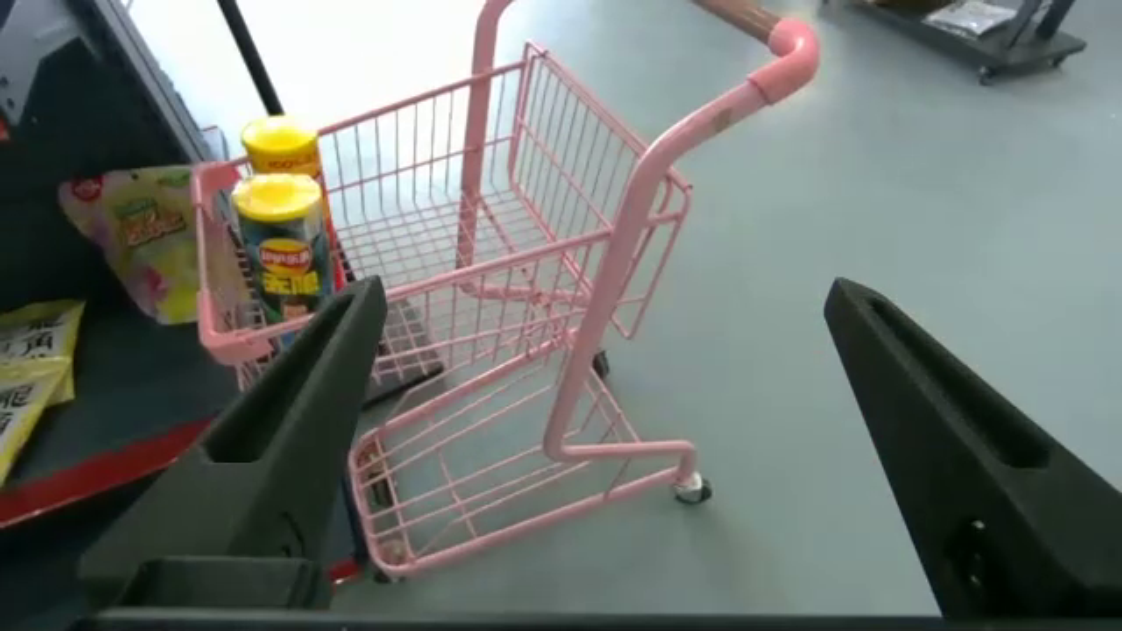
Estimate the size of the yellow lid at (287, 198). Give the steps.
Real size ≈ 6.8 cm
Edges: (234, 198), (319, 198)
Apparent size = 319 − 234 = 85 px
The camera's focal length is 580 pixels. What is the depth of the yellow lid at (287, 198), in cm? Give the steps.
Depth = focal length × real size / apparent size = 580 × 6.8 / 85 = 46.4 cm
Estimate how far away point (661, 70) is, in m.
2.475
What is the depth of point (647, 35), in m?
2.733
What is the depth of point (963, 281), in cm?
160.6
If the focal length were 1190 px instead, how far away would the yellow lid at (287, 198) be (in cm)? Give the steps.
Depth = focal length × real size / apparent size = 1190 × 6.8 / 85 = 95.2 cm
